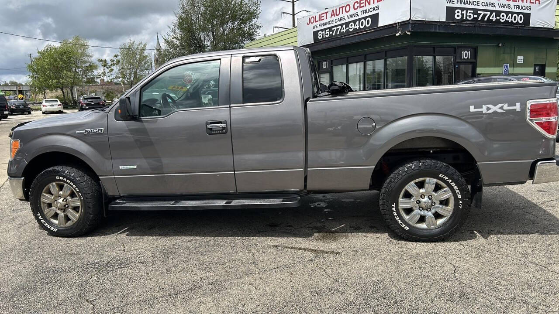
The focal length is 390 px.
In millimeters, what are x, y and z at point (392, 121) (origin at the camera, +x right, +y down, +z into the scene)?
(1118, -355, 3855)

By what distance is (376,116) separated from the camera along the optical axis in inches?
152

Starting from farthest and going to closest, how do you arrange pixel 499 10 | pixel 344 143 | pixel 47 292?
pixel 499 10 → pixel 344 143 → pixel 47 292

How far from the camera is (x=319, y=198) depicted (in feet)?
19.1

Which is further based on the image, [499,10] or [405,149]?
[499,10]

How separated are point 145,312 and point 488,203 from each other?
455 cm

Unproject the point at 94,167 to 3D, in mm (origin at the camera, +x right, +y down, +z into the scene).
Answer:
(-2032, 112, 4285)

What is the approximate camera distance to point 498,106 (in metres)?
3.72

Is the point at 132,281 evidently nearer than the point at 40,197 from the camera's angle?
Yes

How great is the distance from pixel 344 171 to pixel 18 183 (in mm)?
3709

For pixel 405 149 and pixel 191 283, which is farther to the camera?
pixel 405 149

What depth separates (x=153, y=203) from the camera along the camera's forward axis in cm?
421

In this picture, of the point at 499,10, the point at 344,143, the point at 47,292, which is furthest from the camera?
the point at 499,10

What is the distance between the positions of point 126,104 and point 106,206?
1269 millimetres

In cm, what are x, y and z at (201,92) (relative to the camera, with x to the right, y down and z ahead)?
(-84, -69, 418)

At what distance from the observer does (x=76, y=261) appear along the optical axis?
12.7 ft

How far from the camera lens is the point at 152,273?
3566mm

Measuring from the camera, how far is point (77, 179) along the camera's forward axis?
432 cm

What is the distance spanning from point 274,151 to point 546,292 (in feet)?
8.43

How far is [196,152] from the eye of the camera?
4.11m

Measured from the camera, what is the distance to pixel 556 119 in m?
3.70

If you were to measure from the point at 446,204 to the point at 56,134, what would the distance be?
4.24m

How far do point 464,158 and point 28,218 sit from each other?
563 cm
